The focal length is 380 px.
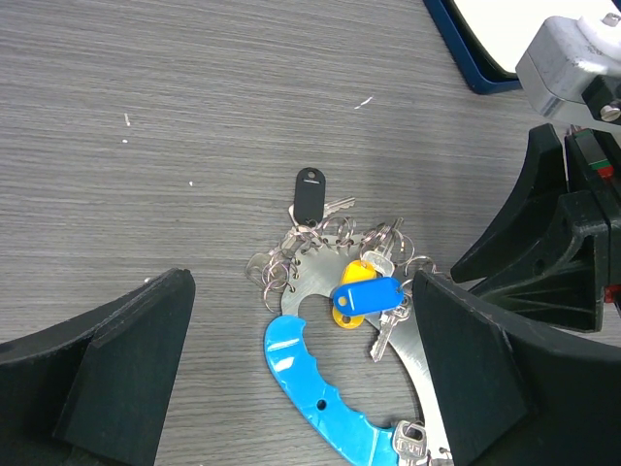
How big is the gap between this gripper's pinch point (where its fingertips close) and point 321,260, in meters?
0.119

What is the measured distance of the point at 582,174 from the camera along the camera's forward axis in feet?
0.568

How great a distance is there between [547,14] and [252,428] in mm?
468

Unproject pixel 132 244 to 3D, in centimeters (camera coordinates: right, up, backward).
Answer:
(-11.5, -0.6, -24.4)

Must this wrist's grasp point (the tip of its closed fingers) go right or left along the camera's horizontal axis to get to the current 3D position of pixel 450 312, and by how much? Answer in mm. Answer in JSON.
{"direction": "right", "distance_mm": 44}

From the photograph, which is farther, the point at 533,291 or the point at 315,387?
the point at 315,387

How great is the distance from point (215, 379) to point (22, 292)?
0.125m

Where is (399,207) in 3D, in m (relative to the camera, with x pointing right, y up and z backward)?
(0.068, 0.022, -0.296)

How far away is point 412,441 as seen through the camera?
23.6cm

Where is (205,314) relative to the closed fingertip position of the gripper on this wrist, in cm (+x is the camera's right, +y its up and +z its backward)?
(-6.4, -3.2, -9.1)

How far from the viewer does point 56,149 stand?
253 millimetres

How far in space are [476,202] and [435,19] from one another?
0.628 feet

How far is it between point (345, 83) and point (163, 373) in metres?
0.278

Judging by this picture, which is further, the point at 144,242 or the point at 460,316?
the point at 144,242

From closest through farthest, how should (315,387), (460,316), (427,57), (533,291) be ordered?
(460,316) < (533,291) < (315,387) < (427,57)

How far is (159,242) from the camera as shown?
24.8cm

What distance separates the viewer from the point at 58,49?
27.7cm

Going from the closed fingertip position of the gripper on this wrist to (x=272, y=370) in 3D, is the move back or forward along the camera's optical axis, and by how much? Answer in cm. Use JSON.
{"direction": "forward", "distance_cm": 8.5}

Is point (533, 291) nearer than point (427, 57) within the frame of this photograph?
Yes

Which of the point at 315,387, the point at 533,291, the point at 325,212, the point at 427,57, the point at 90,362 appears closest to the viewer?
the point at 90,362

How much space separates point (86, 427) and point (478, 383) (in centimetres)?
9.0

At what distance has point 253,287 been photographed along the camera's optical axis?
0.828 feet

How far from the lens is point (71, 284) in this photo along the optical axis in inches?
9.02

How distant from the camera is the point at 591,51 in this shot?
0.430 feet

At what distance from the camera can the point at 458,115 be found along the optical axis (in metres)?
0.340

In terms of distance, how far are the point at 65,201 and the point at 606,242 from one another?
30.0cm

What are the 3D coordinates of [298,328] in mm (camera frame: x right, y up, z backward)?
(-8, -60, -244)
